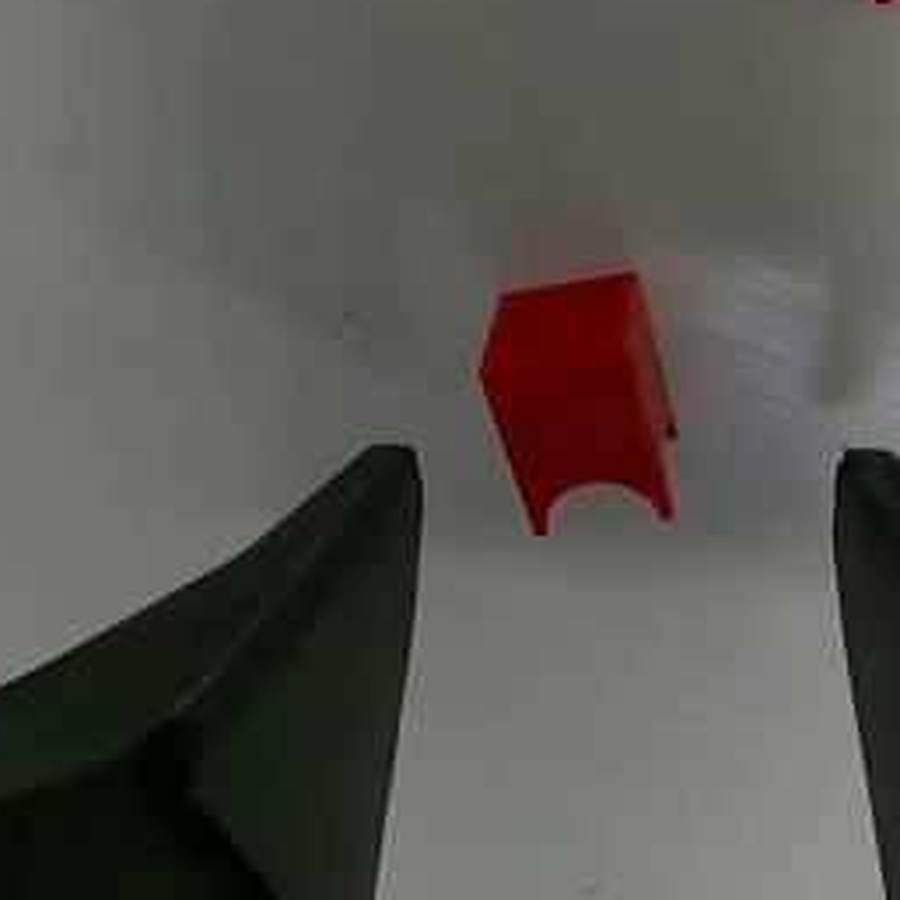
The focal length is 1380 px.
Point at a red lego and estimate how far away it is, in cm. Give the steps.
Pixel: (572, 369)
Edges: (559, 284), (592, 481)
Apparent size = sqrt((592 - 559)^2 + (481 - 284)^2) = 200 px
Real size: about 2.2 cm
Depth = focal length * real size / apparent size = 1380 * 2.2 / 200 = 15.2 cm
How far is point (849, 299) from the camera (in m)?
0.15
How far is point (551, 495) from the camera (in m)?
0.15
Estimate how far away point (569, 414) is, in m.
0.14
